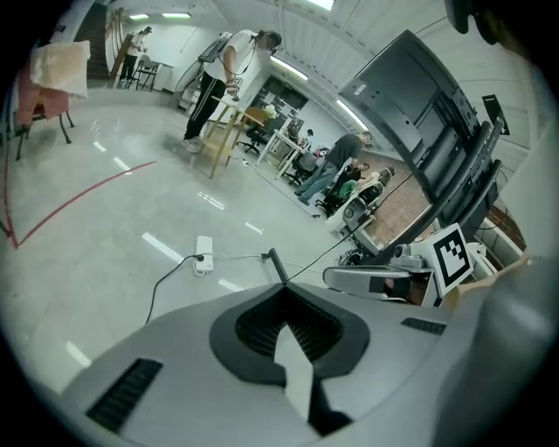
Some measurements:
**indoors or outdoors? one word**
Indoors

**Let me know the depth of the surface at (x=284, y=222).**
Approx. 5.1 ft

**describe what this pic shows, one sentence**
A tilted fisheye view of a large indoor workspace with a shiny floor, several people around tables and equipment, a big dark screen on the right, and part of a grey device in the foreground.

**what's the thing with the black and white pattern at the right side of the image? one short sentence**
It's a square fiducial marker, like an AprilTag or ArUco tag.

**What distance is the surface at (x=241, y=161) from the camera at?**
Approx. 7.0 ft

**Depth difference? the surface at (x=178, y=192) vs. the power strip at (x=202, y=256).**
Approx. 0.8 ft

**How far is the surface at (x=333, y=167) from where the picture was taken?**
Approx. 7.0 ft

